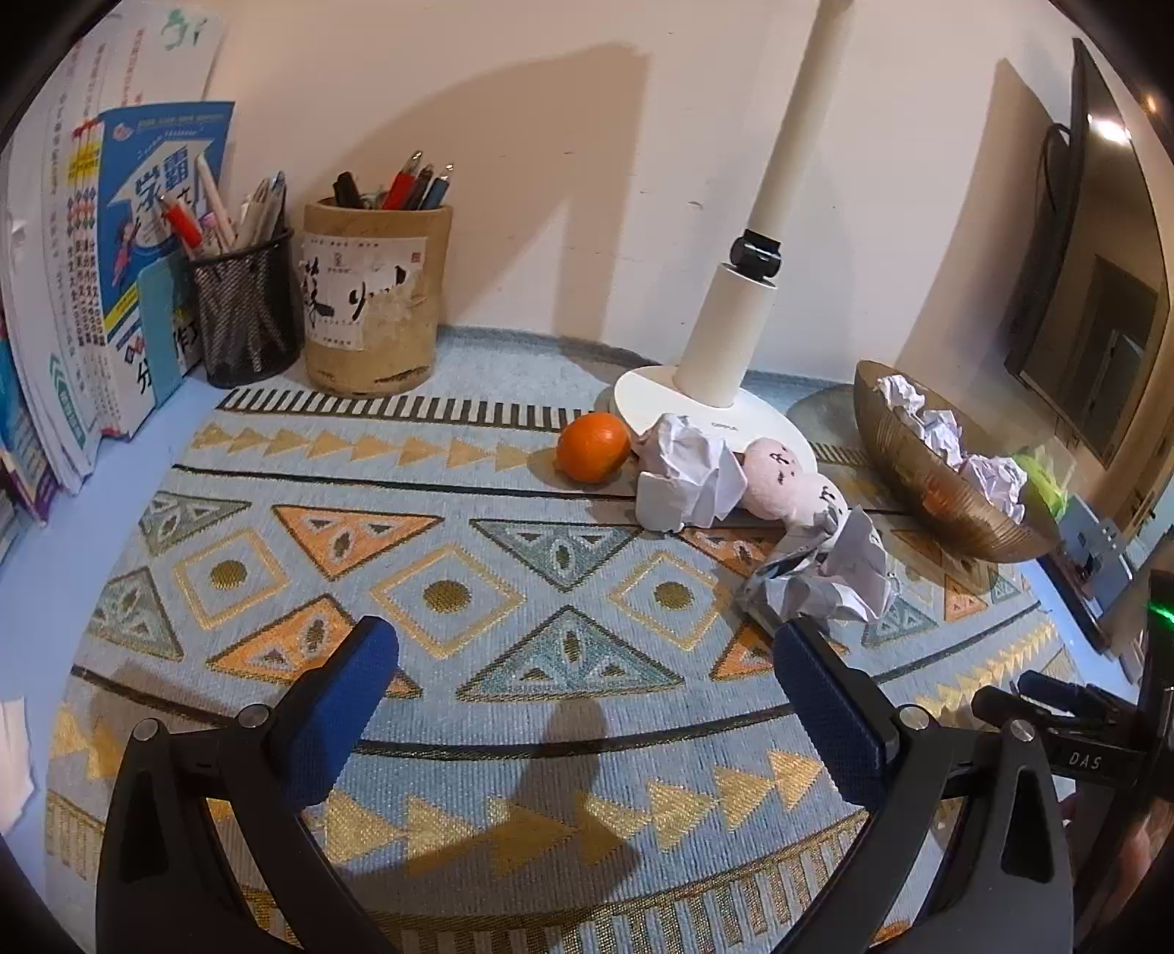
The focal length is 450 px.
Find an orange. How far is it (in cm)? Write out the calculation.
Pixel: (593, 457)
Endpoints: (568, 481), (616, 416)
Span in the image = √((616 - 568)² + (481 - 416)²) = 81 px
Real span ≈ 4.1 cm
Distance = focal length · real span / span in the image = 450 · 4.1 / 81 = 22.8 cm
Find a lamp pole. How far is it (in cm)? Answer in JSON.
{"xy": [778, 184], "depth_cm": 21.9}
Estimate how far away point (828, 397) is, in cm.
41.7
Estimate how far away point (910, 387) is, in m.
0.328
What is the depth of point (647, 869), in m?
0.104
